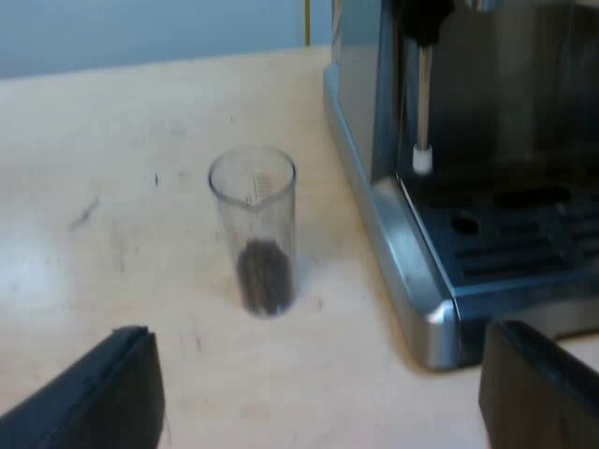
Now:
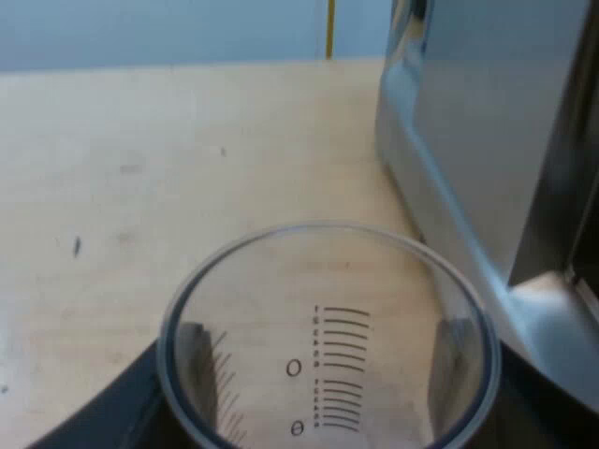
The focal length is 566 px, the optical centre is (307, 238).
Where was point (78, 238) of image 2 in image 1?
[156, 175]
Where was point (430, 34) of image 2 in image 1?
[340, 55]
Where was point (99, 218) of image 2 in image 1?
[165, 163]
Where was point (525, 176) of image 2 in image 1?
[370, 134]
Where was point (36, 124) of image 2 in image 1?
[112, 106]
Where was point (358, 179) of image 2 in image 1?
[314, 133]
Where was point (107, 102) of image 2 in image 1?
[153, 89]
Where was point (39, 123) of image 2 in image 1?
[114, 106]
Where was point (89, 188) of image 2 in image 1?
[155, 146]
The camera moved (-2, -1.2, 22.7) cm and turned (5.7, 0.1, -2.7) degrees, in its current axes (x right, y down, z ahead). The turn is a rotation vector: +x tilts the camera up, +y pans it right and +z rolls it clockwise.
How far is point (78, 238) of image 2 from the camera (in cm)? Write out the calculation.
In image 1: (156, 175)
Lens distortion: small
Corrected for the turn = (156, 175) rotated by (-5.7, -0.1, 2.7) degrees = (158, 225)
Shift in x = 158 - 78 = 80 px
Pixels from centre = 158 - 307 = -149 px
Depth = (focal length * move right - pixels from centre * move ahead) / shift = (566 * (-2) - (-149) * 22.7) / 80 = (-1132 - (-3382.3)) / 80 = 2250.3 / 80 = 28.1 cm
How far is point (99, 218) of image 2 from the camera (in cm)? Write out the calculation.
In image 1: (165, 163)
Lens distortion: small
Corrected for the turn = (165, 163) rotated by (-5.7, -0.1, 2.7) degrees = (168, 213)
Shift in x = 168 - 99 = 69 px
Pixels from centre = 168 - 307 = -139 px
Depth = (focal length * move right - pixels from centre * move ahead) / shift = (566 * (-2) - (-139) * 22.7) / 69 = (-1132 - (-3155.3)) / 69 = 2023.3 / 69 = 29.3 cm
